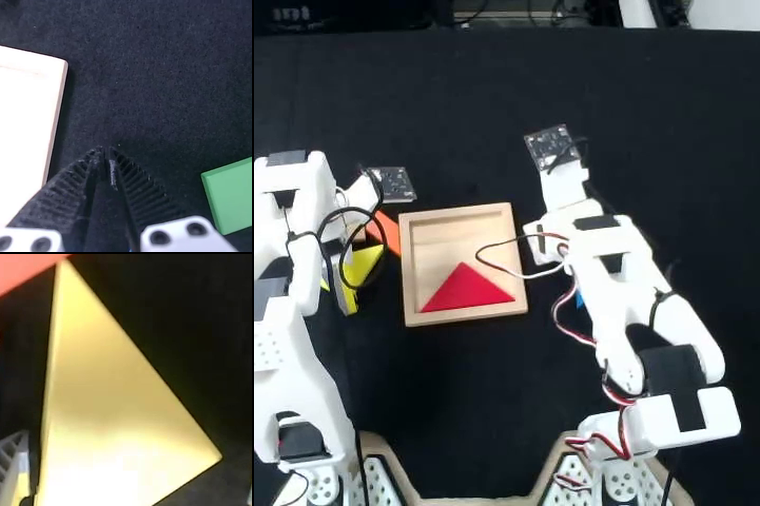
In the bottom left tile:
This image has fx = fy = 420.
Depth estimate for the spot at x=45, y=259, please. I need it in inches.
3.6 inches
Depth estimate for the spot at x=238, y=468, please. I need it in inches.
5.4 inches
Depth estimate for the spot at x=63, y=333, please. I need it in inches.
4.0 inches
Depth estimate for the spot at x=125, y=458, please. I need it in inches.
4.8 inches
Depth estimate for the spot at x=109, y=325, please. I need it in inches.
4.1 inches
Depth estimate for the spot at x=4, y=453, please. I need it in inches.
4.2 inches
